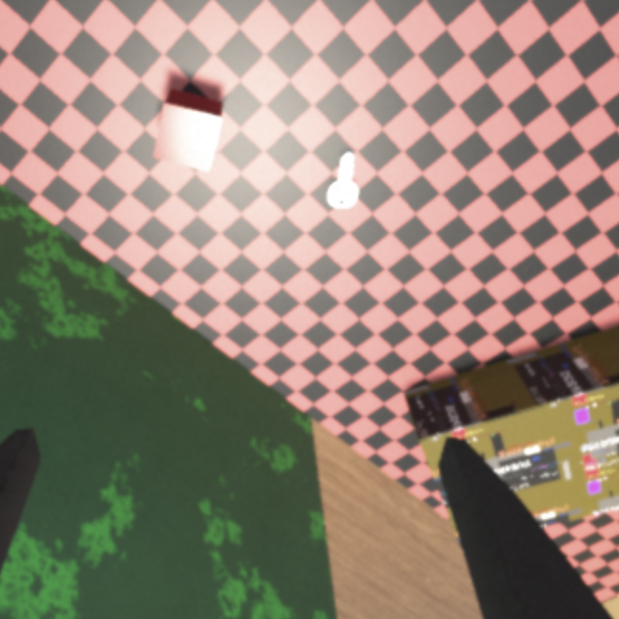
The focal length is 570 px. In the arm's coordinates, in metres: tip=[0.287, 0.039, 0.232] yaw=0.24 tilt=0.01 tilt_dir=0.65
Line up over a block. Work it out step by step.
Block: at (188, 129)
Where the gripper would land: (244, 120)
Offset right in the picture: about -0.031 m
Offset up in the picture: about 0.003 m
Picture right, in the arm's axes = (cos(yaw), sin(yaw)) = (cos(0.24), sin(0.24)) = (0.971, 0.238)
Picture up, in the arm's axes = (-sin(yaw), cos(yaw)) = (-0.238, 0.971)
Move = offset right * picture right + offset up * picture up = -0.031 * (0.971, 0.238) + 0.003 * (-0.238, 0.971) = (-0.031, -0.004) m
Goal = tip + move = (0.287, 0.039) + (-0.031, -0.004) = (0.256, 0.035) m
Length of the move = sqrt((-0.031)^2 + (-0.004)^2) = 0.031 m
Lined up before the move (within 0.02 m)? 0.031 >= 0.02, so no
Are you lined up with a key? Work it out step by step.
Key: at (343, 184)
Where the gripper would land: (244, 120)
Offset right in the picture: about 0.065 m
Offset up in the picture: about -0.040 m
Picture right, in the arm's axes = (cos(yaw), sin(yaw)) = (cos(0.24), sin(0.24)) = (0.971, 0.238)
Picture up, in the arm's axes = (-sin(yaw), cos(yaw)) = (-0.238, 0.971)
Move = offset right * picture right + offset up * picture up = 0.065 * (0.971, 0.238) + (-0.040) * (-0.238, 0.971) = (0.073, -0.023) m
Goal = tip + move = (0.287, 0.039) + (0.073, -0.023) = (0.360, 0.016) m
Length of the move = sqrt(0.073^2 + (-0.023)^2) = 0.077 m
Lined up (within 0.02 m)? 0.077 >= 0.02, so no
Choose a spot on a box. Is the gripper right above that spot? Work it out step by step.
Box: at (581, 420)
Where the gripper would land: (244, 120)
Offset right in the picture: about 0.250 m
Offset up in the picture: about -0.199 m
Picture right, in the arm's axes = (cos(yaw), sin(yaw)) = (cos(0.24), sin(0.24)) = (0.971, 0.238)
Picture up, in the arm's axes = (-sin(yaw), cos(yaw)) = (-0.238, 0.971)
Move = offset right * picture right + offset up * picture up = 0.250 * (0.971, 0.238) + (-0.199) * (-0.238, 0.971) = (0.290, -0.134) m
Goal = tip + move = (0.287, 0.039) + (0.290, -0.134) = (0.577, -0.095) m
Length of the move = sqrt(0.290^2 + (-0.134)^2) = 0.319 m
Lined up (within 0.02 m)? 0.319 >= 0.02, so no
